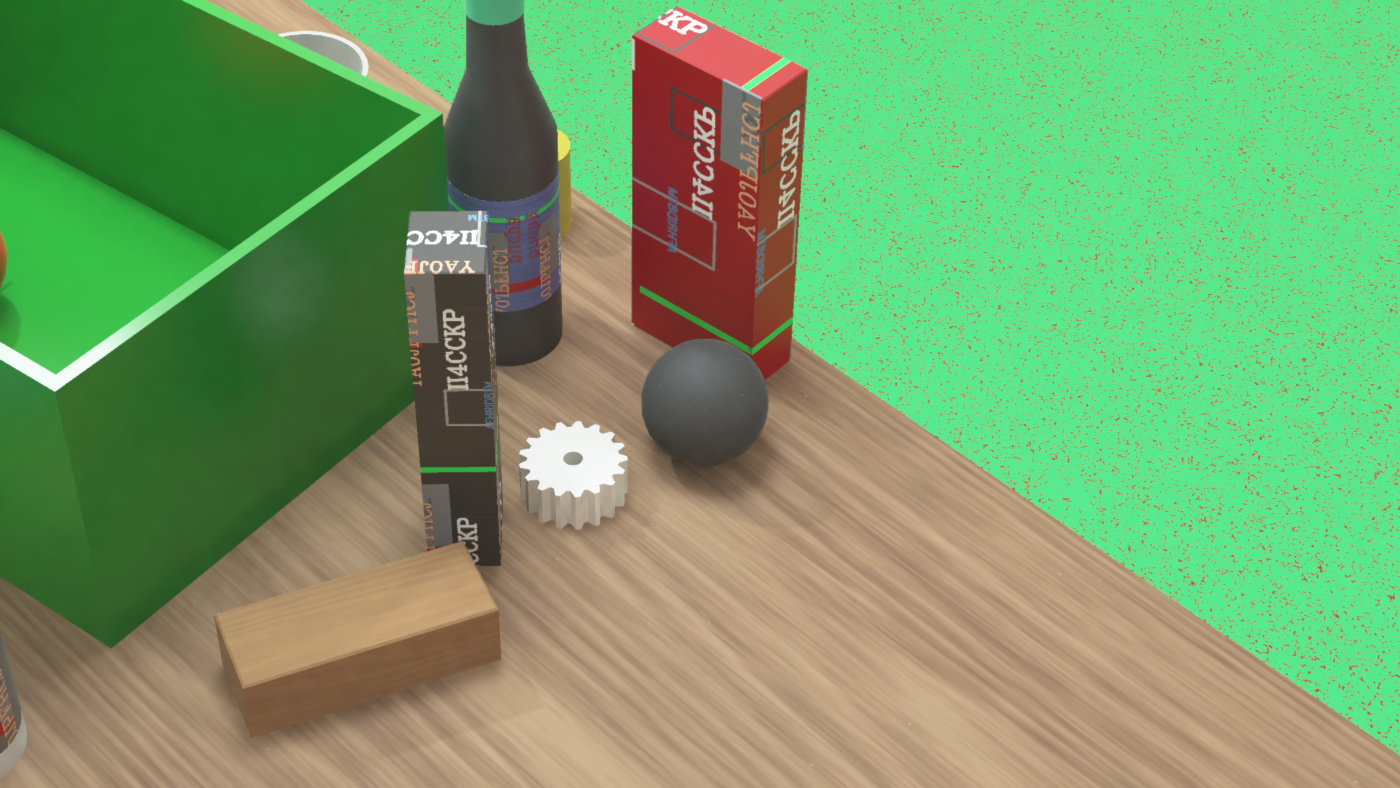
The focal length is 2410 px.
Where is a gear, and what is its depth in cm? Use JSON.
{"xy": [573, 475], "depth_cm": 123.2}
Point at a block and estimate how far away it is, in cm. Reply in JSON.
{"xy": [358, 638], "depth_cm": 113.0}
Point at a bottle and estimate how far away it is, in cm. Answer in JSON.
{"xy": [509, 178], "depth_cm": 124.0}
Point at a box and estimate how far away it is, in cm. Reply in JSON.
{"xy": [715, 187], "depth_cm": 124.2}
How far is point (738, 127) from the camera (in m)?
1.206
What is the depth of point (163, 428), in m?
1.132
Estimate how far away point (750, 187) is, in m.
1.224
